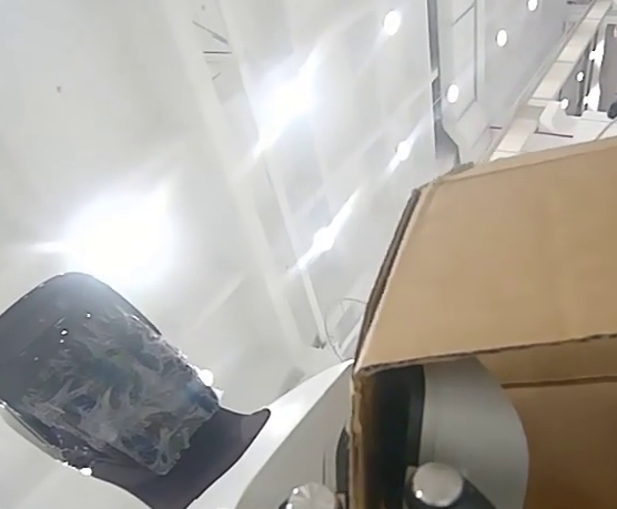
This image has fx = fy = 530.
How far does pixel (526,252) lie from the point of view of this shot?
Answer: 10.5 cm
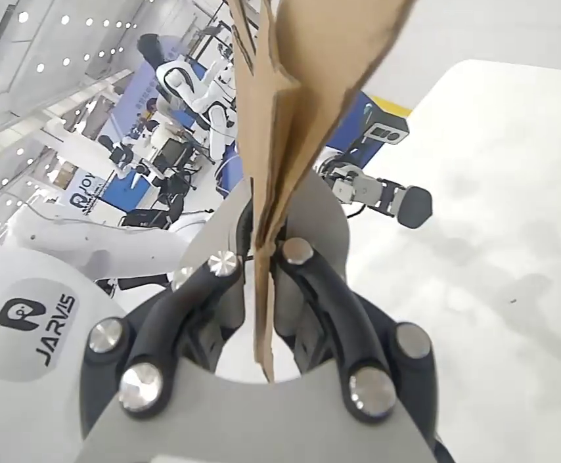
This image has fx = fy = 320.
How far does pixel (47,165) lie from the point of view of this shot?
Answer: 501.6 cm
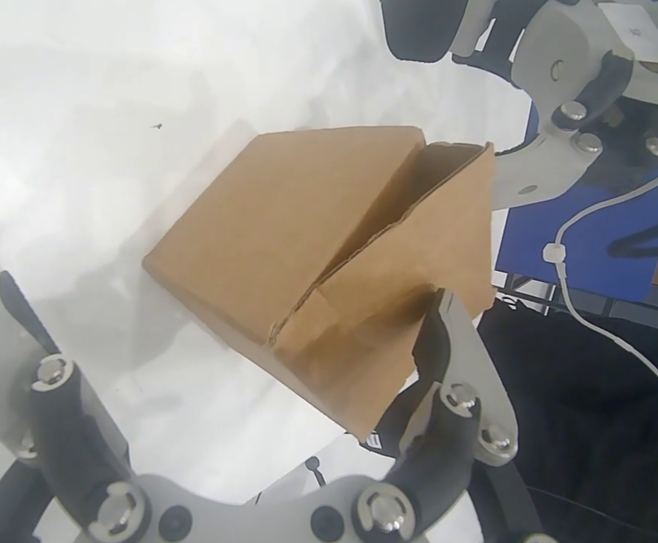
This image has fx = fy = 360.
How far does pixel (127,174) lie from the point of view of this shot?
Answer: 12.0 cm
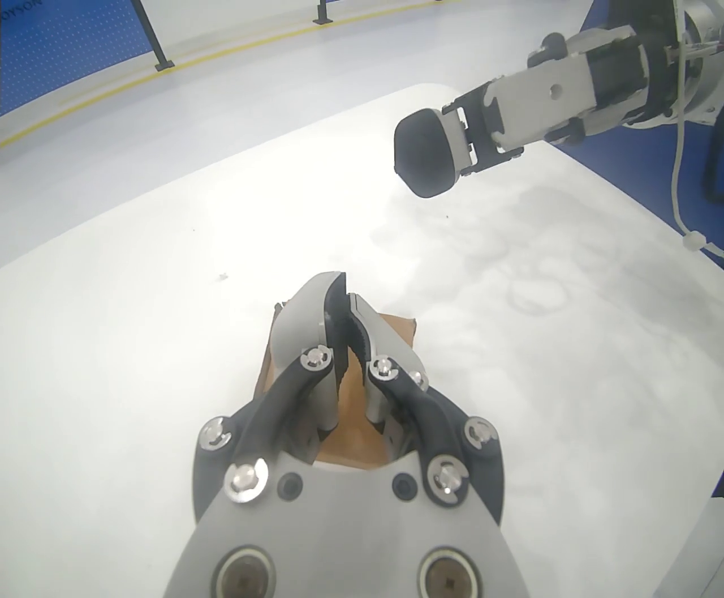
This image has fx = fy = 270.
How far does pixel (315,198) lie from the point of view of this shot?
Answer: 32.5 cm
